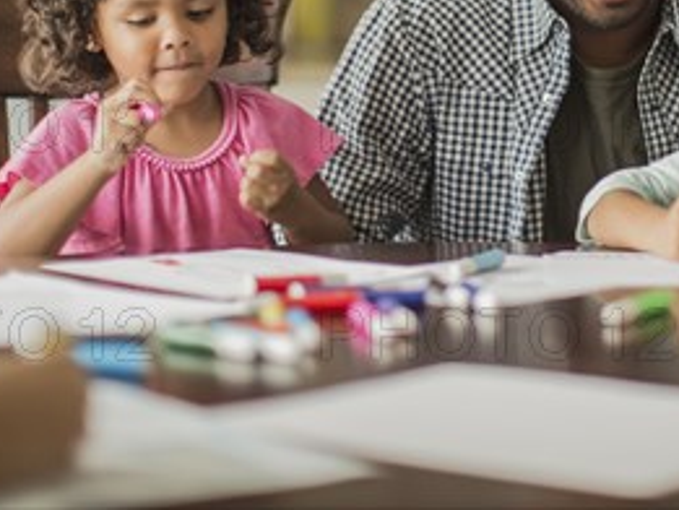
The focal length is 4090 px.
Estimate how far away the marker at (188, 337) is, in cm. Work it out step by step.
Opposite edges: (155, 337), (212, 337)
Physical size across the view ≈ 3.6 cm
Size in pixels = 212 - 155 = 57 px
Depth = focal length · physical size / size in pixels = 4090 · 3.6 / 57 = 258.3 cm
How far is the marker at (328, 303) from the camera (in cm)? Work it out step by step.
Opposite edges: (285, 300), (362, 296)
Physical size across the view ≈ 5.1 cm
Size in pixels = √((362 - 285)² + (300 - 296)²) = 77 px
Depth = focal length · physical size / size in pixels = 4090 · 5.1 / 77 = 270.9 cm
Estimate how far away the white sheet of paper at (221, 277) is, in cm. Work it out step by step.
Opposite edges: (41, 268), (401, 268)
Physical size across the view ≈ 25.1 cm
Size in pixels = 401 - 41 = 360 px
Depth = focal length · physical size / size in pixels = 4090 · 25.1 / 360 = 285.2 cm
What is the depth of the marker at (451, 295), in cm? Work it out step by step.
Opposite edges: (426, 296), (483, 296)
Physical size across the view ≈ 3.8 cm
Size in pixels = 483 - 426 = 57 px
Depth = focal length · physical size / size in pixels = 4090 · 3.8 / 57 = 272.7 cm
